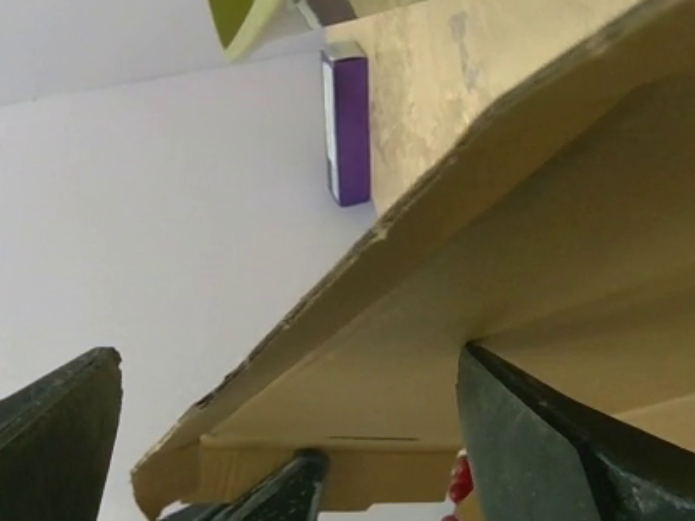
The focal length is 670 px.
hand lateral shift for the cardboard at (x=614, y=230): right: 5.6 cm
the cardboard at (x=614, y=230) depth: 11.3 cm
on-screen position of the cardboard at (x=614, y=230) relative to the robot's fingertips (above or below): above
